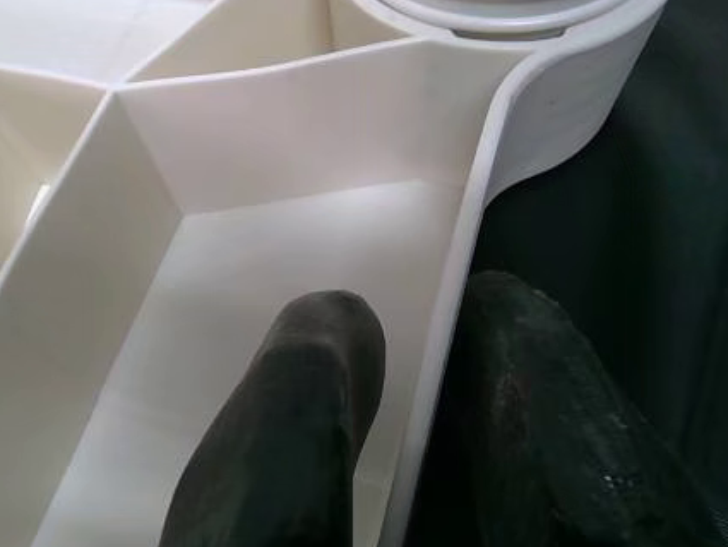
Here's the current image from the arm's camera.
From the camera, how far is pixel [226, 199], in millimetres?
147 millimetres

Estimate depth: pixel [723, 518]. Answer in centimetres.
11.0 centimetres

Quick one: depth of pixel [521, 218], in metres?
0.136 metres

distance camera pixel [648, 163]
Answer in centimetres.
13.5 centimetres

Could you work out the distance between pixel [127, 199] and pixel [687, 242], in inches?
4.2 inches

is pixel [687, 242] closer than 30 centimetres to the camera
yes

